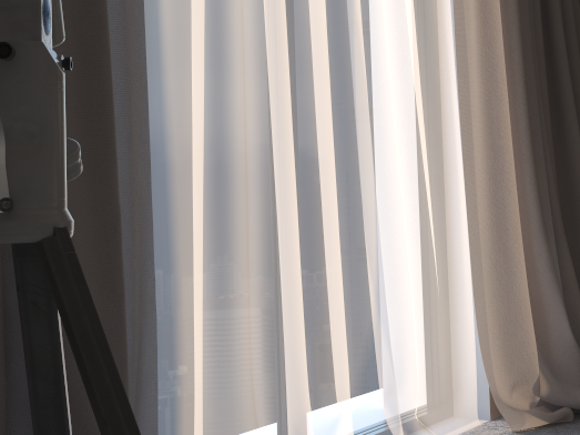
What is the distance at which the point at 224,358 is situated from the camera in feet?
7.44

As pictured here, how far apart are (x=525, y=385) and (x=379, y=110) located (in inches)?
45.0

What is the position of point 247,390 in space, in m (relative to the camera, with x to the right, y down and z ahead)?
(-0.10, 0.39, 2.29)

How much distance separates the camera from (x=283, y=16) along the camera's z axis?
92.5 inches

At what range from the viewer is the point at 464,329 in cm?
319

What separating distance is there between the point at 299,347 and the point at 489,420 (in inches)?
51.1

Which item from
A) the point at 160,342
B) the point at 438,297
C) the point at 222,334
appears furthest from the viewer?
the point at 438,297

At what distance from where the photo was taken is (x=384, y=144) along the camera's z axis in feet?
9.17

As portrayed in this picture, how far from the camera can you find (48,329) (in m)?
1.09

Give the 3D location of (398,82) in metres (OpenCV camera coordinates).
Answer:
(0.33, -0.41, 2.90)

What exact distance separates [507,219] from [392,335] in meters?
0.67

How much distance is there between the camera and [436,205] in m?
3.10

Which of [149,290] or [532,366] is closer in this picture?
[149,290]

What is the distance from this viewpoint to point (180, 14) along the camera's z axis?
2.11m

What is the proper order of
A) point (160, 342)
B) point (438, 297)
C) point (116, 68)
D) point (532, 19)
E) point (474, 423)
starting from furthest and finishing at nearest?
point (532, 19) → point (474, 423) → point (438, 297) → point (160, 342) → point (116, 68)

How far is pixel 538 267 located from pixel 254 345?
4.34 feet

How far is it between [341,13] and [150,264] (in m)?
1.03

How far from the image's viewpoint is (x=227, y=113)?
2249 mm

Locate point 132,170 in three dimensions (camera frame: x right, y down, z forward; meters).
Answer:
(-0.30, -0.09, 1.87)

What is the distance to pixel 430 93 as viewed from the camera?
10.1ft

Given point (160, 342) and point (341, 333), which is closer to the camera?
point (160, 342)

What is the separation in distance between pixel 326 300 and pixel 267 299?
0.20m

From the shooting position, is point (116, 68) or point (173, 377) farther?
point (173, 377)
